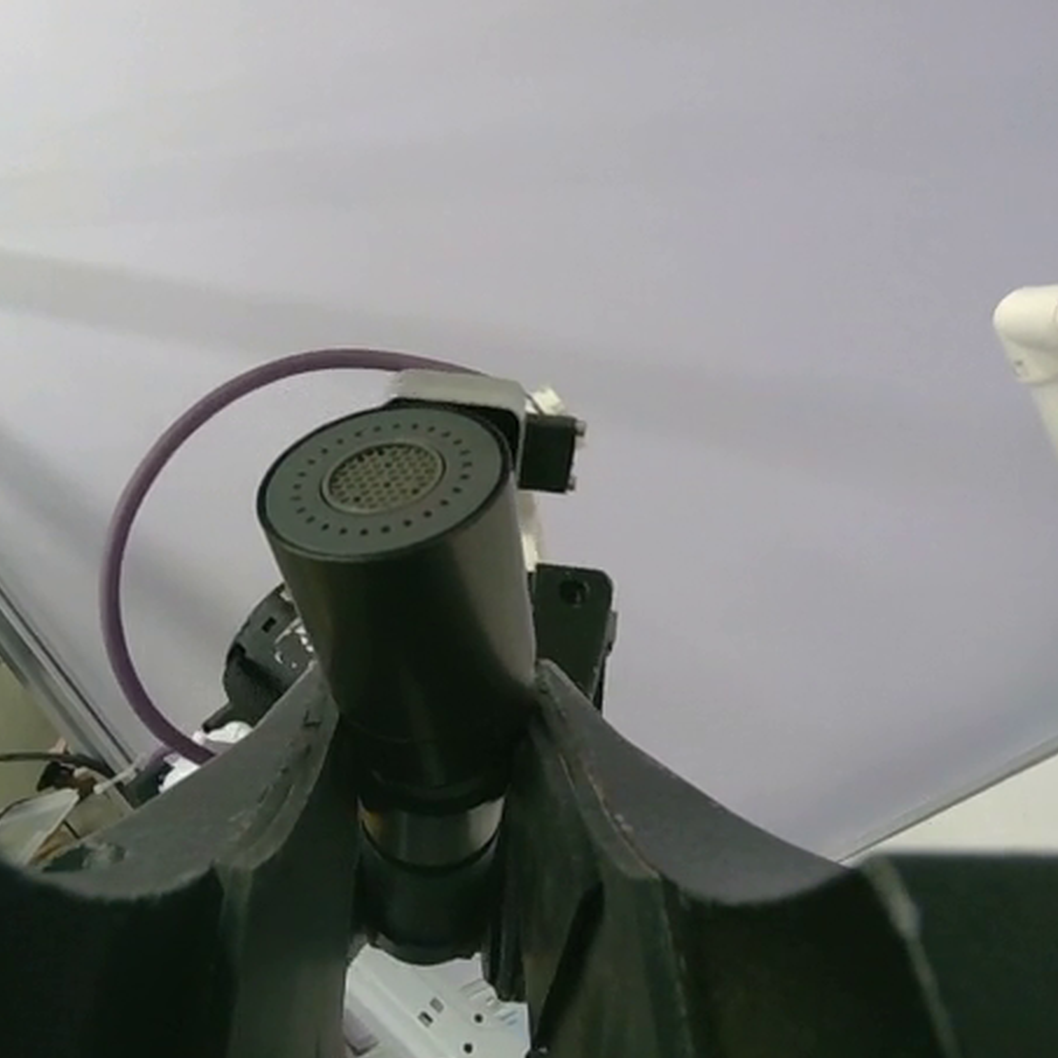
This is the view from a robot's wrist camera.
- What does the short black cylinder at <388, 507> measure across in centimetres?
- Roughly 2.7 centimetres.
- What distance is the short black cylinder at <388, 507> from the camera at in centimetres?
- 9.8 centimetres, roughly.
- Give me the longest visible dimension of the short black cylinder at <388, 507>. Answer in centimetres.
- Maybe 5.4 centimetres.
